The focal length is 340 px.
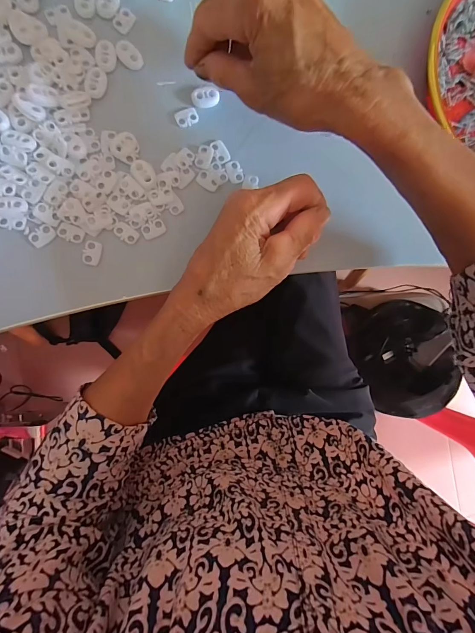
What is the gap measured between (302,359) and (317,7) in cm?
33.9

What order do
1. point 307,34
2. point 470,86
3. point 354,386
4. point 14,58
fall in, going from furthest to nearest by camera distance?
1. point 354,386
2. point 470,86
3. point 14,58
4. point 307,34

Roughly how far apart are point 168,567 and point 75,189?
0.274m

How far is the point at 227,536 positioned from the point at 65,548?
0.109 meters

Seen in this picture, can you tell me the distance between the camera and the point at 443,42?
0.297m

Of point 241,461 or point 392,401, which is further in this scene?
point 392,401

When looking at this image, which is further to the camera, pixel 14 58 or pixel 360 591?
pixel 14 58

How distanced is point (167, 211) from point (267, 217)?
0.092 m

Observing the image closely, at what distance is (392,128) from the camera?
188 millimetres

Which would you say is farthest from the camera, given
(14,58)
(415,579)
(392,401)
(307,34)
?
(392,401)

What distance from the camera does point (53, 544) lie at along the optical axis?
230 mm

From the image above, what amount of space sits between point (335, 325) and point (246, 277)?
0.927 feet

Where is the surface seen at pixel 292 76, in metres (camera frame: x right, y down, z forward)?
(0.031, -0.135, 0.191)

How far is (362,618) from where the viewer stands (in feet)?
0.573

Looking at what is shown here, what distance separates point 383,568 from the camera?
202mm

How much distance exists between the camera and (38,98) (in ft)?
0.790

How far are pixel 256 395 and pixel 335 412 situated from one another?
99 mm

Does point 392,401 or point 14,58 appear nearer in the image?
point 14,58

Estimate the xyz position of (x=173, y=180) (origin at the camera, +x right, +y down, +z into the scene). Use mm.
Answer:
(-50, -107, 267)

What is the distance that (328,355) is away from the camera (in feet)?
1.467

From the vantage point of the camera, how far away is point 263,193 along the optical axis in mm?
216

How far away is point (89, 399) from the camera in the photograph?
0.255 metres

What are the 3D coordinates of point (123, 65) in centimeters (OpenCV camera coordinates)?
(-8.9, -19.5, 26.3)
